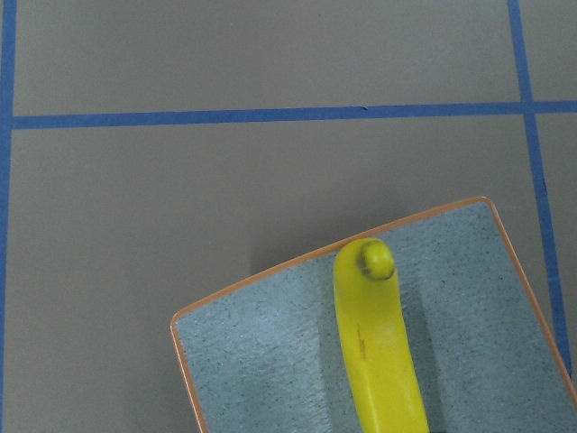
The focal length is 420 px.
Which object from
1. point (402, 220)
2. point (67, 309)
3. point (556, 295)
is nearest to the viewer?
point (402, 220)

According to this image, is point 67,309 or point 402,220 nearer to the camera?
point 402,220

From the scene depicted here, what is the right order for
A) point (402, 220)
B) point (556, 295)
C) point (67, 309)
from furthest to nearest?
point (556, 295), point (67, 309), point (402, 220)

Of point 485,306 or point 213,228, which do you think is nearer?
point 485,306

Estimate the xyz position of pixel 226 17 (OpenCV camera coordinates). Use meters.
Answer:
(-0.049, -0.159, 0.332)

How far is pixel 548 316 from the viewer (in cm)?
31.6

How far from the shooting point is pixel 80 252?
302 mm

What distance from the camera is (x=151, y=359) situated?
296mm

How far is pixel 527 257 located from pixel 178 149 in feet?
0.916

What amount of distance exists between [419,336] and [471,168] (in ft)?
0.477

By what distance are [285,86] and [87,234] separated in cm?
18.5

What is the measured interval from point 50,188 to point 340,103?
0.226 metres

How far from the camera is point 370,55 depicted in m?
0.336

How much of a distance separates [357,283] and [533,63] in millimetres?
263

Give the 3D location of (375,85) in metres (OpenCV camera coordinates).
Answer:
(0.069, -0.106, 0.333)

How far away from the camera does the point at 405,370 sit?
229mm

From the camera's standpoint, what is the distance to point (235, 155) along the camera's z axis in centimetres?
31.8

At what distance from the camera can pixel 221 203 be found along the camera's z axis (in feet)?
1.026

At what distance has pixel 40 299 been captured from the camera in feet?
0.971

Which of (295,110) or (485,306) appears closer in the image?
(485,306)

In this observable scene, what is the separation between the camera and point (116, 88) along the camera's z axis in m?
0.319

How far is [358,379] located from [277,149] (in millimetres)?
174

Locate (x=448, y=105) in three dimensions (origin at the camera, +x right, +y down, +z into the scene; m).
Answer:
(0.128, -0.090, 0.334)
